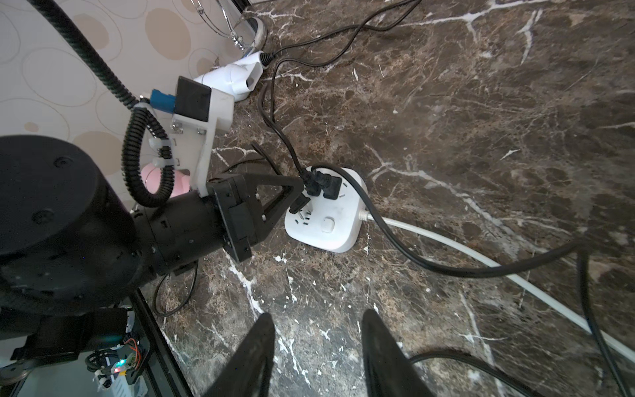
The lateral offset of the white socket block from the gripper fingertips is one centimetre right.
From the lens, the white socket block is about twenty-seven centimetres away.
